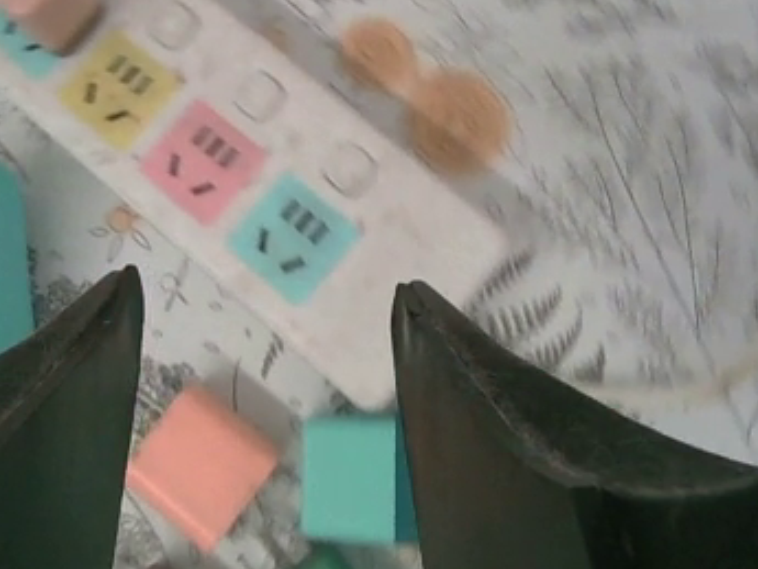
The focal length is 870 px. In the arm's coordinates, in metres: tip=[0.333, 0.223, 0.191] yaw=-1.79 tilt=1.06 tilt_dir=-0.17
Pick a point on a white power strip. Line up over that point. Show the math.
White power strip: at (240, 157)
Where the gripper would land: (310, 324)
Offset right in the picture ≈ -0.025 m
Offset up in the picture ≈ 0.059 m
Picture right, in the arm's axes = (cos(yaw), sin(yaw)) = (cos(-1.79), sin(-1.79)) = (-0.217, -0.976)
Picture up, in the arm's axes = (-sin(yaw), cos(yaw)) = (0.976, -0.217)
Move = offset right · picture right + offset up · picture up = -0.025 · (-0.217, -0.976) + 0.059 · (0.976, -0.217) = (0.063, 0.012) m
New position = tip + move = (0.333, 0.223) + (0.063, 0.012) = (0.396, 0.235) m
Length of the move = √(0.063² + 0.012²) = 0.064 m
Lined up to begin with (within 0.02 m)? 0.064 ≥ 0.02, so no
